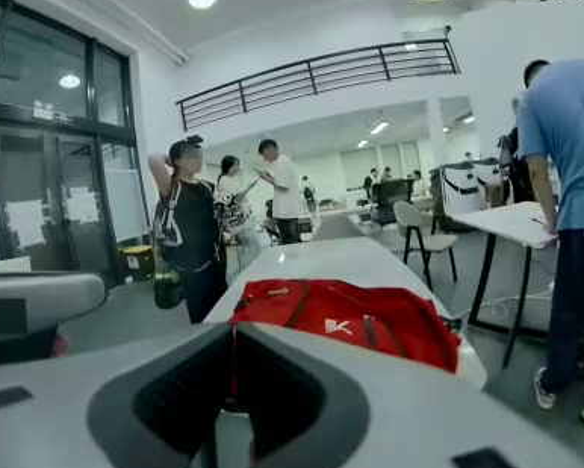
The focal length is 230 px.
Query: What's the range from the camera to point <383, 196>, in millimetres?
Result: 3127 millimetres
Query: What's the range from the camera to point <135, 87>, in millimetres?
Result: 3161 millimetres
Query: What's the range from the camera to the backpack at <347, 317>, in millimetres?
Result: 500 millimetres
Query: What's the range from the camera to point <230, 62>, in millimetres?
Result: 4182 millimetres
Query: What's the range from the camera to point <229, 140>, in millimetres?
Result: 4445 millimetres
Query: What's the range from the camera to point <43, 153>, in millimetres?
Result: 1692 millimetres
